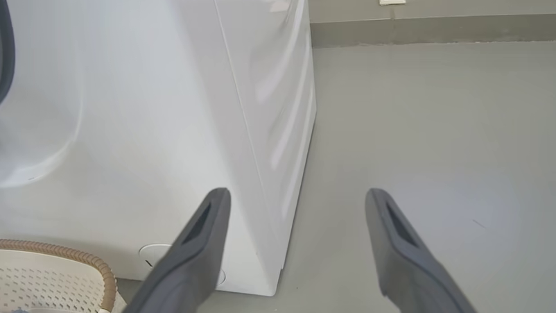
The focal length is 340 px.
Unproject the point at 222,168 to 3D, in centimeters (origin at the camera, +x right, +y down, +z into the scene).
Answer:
(-4.3, 0.9, 26.3)

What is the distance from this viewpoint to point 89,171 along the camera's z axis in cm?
30.0

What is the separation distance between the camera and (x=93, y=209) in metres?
0.345

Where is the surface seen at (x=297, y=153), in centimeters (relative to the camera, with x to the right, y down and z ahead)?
(3.0, -0.4, 51.9)

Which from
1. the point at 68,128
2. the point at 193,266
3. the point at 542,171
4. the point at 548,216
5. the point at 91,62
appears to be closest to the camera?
the point at 193,266

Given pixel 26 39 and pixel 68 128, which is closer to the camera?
pixel 26 39

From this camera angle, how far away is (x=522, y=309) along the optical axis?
0.380m

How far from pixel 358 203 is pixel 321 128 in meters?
0.199

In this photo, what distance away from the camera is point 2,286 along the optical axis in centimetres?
45.0

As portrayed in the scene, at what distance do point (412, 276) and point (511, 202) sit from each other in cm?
51.9

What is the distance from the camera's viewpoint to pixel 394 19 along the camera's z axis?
2.763 feet

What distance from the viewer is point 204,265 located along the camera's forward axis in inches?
3.04

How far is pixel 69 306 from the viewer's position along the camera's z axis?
45.6 centimetres

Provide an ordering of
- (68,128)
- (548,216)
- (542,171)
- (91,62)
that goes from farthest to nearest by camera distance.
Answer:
(542,171) > (548,216) > (68,128) > (91,62)

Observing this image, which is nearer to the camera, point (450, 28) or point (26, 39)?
point (26, 39)

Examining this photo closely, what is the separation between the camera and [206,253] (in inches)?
3.05

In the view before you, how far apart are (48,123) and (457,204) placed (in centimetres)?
51.6

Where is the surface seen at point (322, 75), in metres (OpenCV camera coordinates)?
(0.107, -0.193, 0.810)

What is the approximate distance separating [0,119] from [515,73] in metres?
0.879

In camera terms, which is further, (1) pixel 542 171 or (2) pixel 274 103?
(1) pixel 542 171

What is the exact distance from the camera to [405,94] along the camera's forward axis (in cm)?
71.5

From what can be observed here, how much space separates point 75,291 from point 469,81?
0.792 meters

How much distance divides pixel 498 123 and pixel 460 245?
286mm
